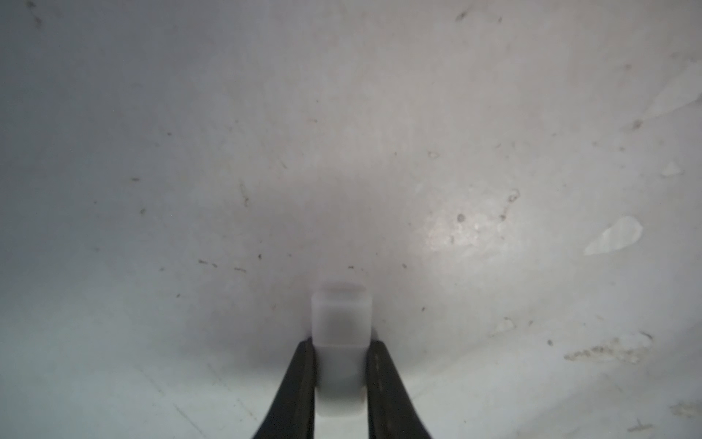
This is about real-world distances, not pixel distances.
The distance from the point at (300,272) to the point at (107,131) is 7.2 cm.
The distance from the point at (225,286) to the white usb flash drive seen at (340,319) is 4.3 cm.
The distance from the point at (372,368) to the point at (595,206) is 8.7 cm.
The distance from the point at (59,357) to the point at (319,327) is 11.0 cm.
The estimated depth of the point at (225,286) from the camera is 9.0 cm.
Relative to the camera, the point at (300,272) sits at a depth of 8.7 cm.
The camera sees the white usb flash drive seen at (340,319) at a depth of 8.8 cm.
